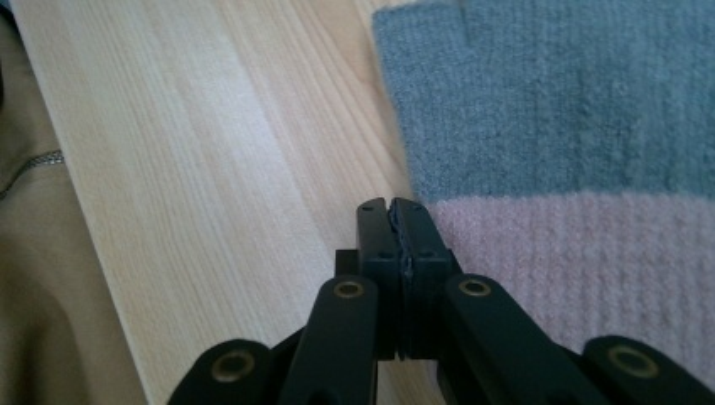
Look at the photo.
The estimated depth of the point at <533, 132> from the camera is 93 mm.
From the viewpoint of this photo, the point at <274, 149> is 127 mm away.
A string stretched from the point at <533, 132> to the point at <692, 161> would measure 35 mm.
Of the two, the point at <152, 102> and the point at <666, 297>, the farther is the point at <152, 102>.
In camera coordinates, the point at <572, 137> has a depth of 91 mm.
